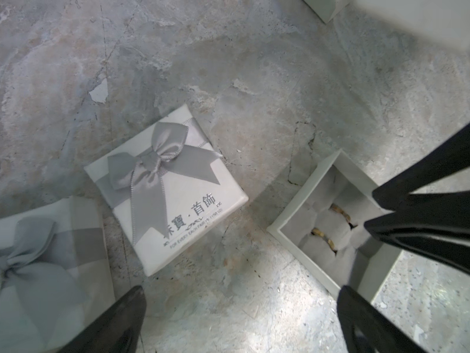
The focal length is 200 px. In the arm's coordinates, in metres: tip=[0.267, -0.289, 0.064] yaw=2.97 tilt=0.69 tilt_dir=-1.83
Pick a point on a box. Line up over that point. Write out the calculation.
Box: at (190, 194)
Spot straight below the gripper: (236, 267)
Error right in the image ~ -0.029 m
Error up in the image ~ 0.047 m
Image right, in the arm's axes = (cos(yaw), sin(yaw)) = (cos(2.97), sin(2.97)) = (-0.985, 0.171)
Image up, in the arm's axes = (-sin(yaw), cos(yaw)) = (-0.171, -0.985)
Move = error right * image right + error up * image up = -0.029 * (-0.985, 0.171) + 0.047 * (-0.171, -0.985) = (0.021, -0.051) m
Goal = tip + move = (0.267, -0.289) + (0.021, -0.051) = (0.288, -0.340) m
Length of the move = sqrt(0.021**2 + (-0.051)**2) = 0.055 m
Already lined up (within 0.02 m)? 0.055 >= 0.02, so no
